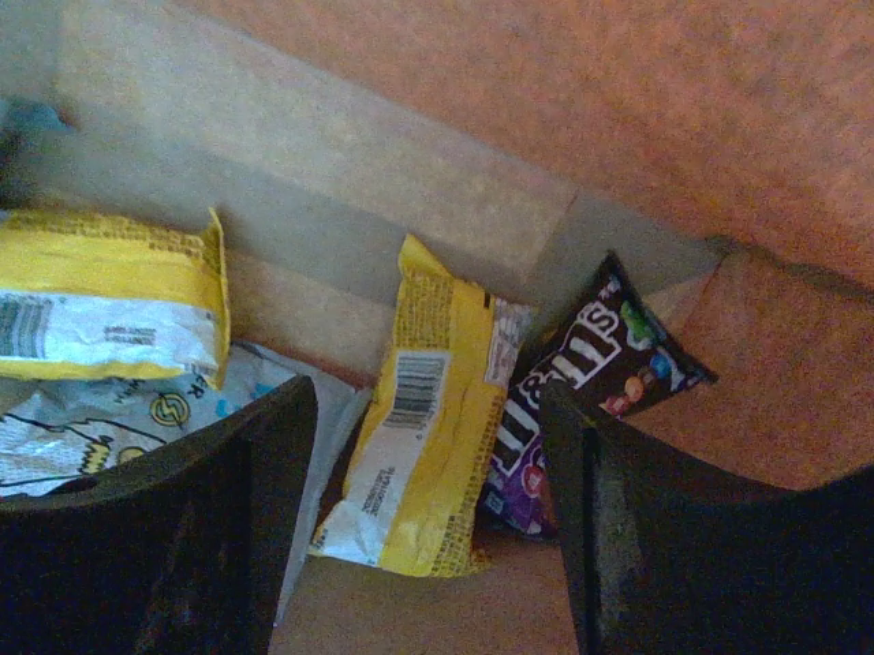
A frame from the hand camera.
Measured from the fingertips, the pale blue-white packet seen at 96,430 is 109 millimetres away.
